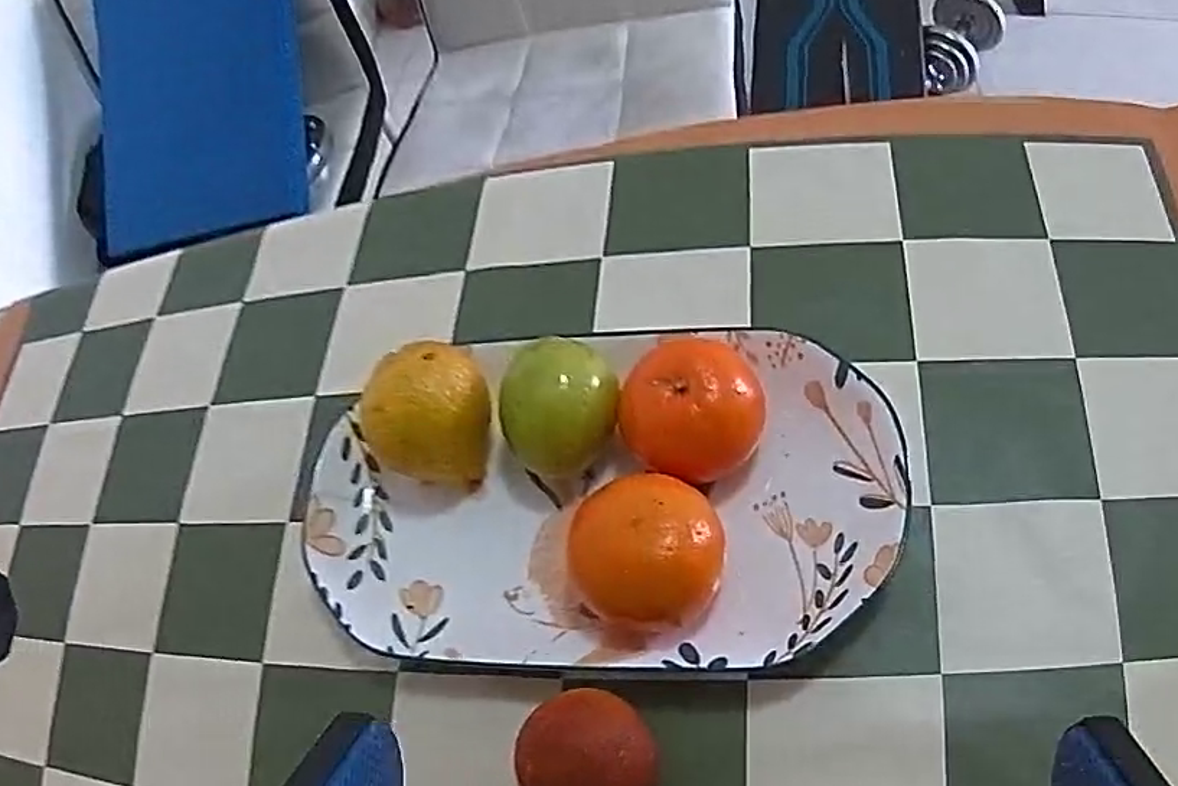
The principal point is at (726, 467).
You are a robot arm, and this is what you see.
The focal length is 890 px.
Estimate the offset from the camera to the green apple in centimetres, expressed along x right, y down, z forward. (-7.0, -3.4, 37.1)
